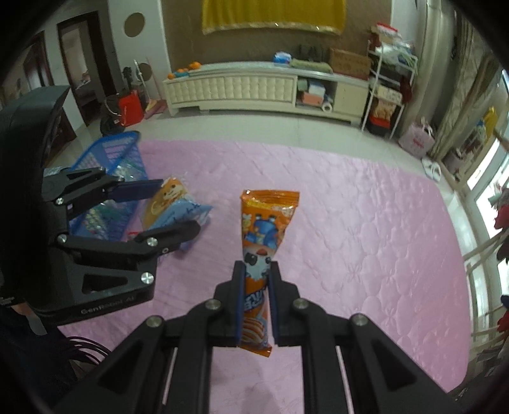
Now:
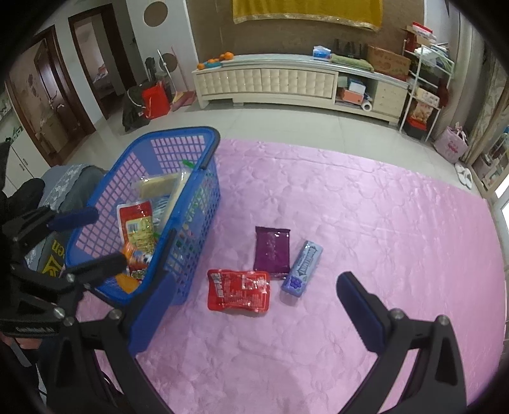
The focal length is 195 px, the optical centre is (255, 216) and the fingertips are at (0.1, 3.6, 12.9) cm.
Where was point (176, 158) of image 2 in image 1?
[120, 155]
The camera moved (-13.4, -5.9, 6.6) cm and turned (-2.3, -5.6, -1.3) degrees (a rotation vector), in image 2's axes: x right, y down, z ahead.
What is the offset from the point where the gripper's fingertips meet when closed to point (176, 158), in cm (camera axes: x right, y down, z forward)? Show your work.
In image 1: (120, 155)
Lens distortion: too large to triangulate
Depth by eye ≈ 31.0 cm
Right of the camera ≈ -13.8 cm
Down from the camera ≈ -10.2 cm
From the fingertips = (right, down, depth) - fingertips = (-13.8, -10.2, 31.0) - (0.1, 3.6, 12.9) = (-13.9, -13.8, 18.1) cm
Would the fingertips close on that exact spot? no
